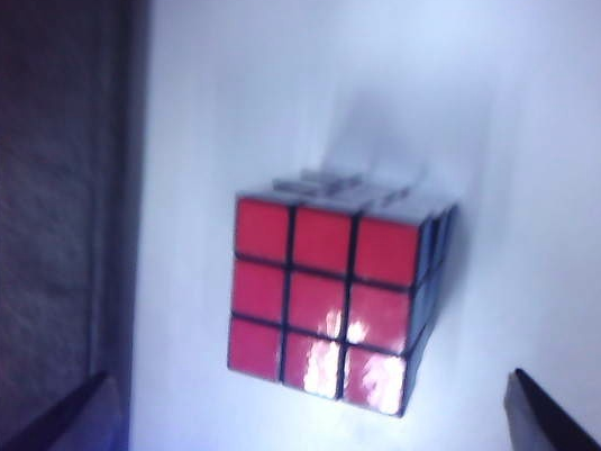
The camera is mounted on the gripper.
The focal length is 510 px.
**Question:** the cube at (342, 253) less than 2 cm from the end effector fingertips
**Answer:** no

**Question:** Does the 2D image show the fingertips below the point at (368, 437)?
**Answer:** no

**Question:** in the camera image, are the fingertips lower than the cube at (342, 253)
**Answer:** yes

